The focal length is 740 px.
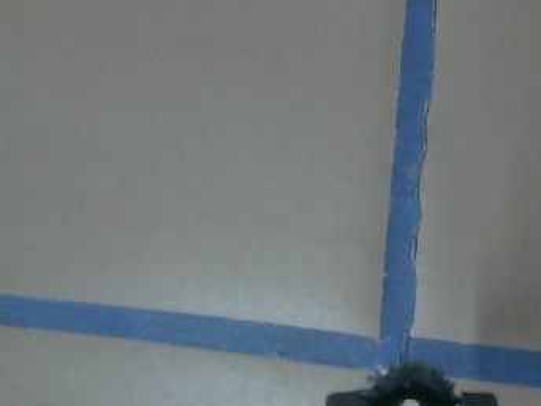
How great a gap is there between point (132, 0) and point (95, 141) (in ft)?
0.158

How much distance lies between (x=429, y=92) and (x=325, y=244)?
0.055 metres

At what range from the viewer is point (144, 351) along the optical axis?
0.786 feet

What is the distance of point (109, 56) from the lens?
25.0cm

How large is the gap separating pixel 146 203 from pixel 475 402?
0.131 meters

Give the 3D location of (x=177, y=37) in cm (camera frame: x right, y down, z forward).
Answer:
(-3.0, -5.4, 24.2)

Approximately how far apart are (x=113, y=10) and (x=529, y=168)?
145mm

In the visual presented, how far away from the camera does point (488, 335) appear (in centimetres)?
20.4

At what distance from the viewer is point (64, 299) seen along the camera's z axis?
0.251 m

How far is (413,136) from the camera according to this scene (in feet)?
0.702

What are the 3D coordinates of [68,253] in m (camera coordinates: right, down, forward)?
(-0.065, 0.016, 0.251)

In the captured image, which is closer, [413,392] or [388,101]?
[413,392]

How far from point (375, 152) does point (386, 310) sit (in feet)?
0.154

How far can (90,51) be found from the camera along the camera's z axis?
0.253 metres

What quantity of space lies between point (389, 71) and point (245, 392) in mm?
106

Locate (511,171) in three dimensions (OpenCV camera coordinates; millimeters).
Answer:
(69, -9, 204)

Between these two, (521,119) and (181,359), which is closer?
(521,119)

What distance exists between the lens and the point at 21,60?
10.31 inches

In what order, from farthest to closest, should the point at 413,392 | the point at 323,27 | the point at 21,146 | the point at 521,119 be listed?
1. the point at 21,146
2. the point at 323,27
3. the point at 521,119
4. the point at 413,392

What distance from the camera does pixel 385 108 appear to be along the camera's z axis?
0.713ft

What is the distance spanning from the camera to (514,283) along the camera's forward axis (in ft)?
0.663

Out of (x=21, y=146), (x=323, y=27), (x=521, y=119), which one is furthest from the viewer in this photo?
(x=21, y=146)

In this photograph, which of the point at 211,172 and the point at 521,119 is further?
the point at 211,172
